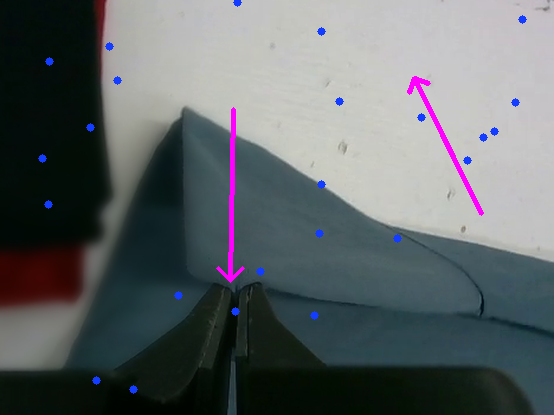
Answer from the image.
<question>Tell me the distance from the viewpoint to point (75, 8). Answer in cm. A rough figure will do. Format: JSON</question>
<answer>{"result_cm": 24}</answer>
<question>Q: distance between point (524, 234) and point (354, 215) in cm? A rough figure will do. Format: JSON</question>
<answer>{"result_cm": 15}</answer>
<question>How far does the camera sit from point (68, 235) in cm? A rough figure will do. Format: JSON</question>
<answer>{"result_cm": 22}</answer>
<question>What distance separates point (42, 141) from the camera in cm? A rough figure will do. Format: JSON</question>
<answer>{"result_cm": 22}</answer>
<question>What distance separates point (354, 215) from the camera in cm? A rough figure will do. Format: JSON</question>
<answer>{"result_cm": 30}</answer>
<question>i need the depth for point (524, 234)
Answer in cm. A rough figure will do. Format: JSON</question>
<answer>{"result_cm": 36}</answer>
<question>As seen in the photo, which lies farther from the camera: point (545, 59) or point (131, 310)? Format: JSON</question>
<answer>{"result": "point (545, 59)"}</answer>
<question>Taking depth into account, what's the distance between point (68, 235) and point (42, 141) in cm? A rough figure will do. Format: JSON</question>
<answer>{"result_cm": 5}</answer>
